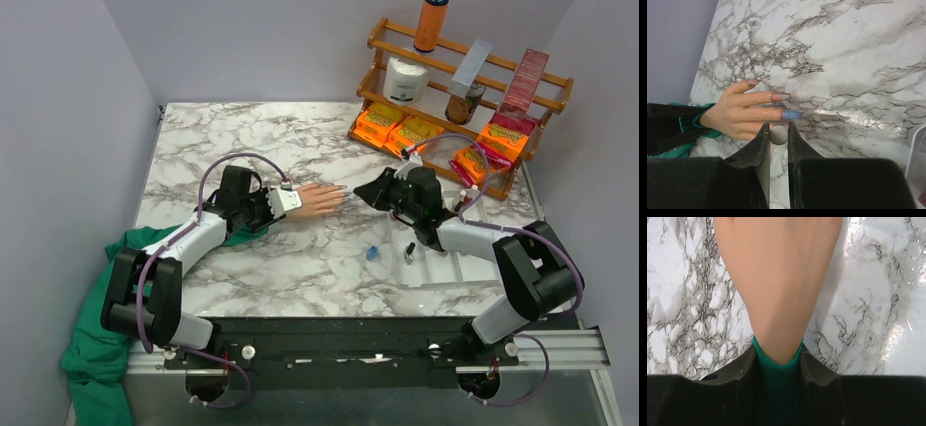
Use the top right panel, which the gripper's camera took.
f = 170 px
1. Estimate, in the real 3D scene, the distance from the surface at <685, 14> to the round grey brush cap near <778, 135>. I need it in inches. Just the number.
27.3
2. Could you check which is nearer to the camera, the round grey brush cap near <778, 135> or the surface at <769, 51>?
round grey brush cap near <778, 135>
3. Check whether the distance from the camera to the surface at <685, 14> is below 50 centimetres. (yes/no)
No
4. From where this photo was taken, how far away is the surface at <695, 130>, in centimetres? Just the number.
30.2
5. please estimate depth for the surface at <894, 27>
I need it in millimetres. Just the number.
209
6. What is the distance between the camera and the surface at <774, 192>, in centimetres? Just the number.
27.9
